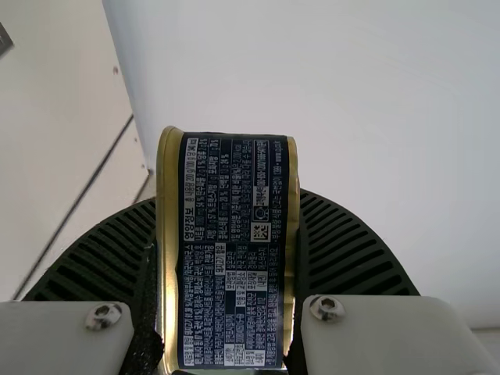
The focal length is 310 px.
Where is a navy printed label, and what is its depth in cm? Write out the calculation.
Pixel: (233, 176)
Endpoints: (179, 250), (284, 252)
Span in the image = √((284 - 179)² + (252 - 250)²) = 105 px
True span ≈ 3.4 cm
Depth = focal length × true span / span in the image = 310 × 3.4 / 105 = 10.0 cm
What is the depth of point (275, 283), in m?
0.102
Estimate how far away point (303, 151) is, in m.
0.778
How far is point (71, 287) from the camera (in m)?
0.077
